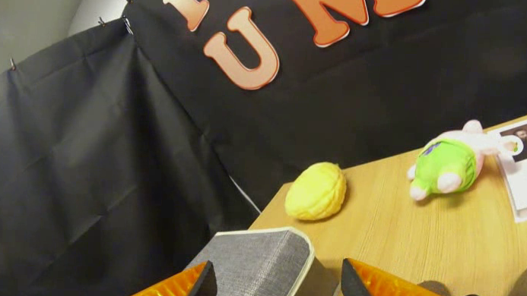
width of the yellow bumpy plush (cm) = 14.4
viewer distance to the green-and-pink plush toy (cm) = 33.4
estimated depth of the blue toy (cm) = no blue toy visible
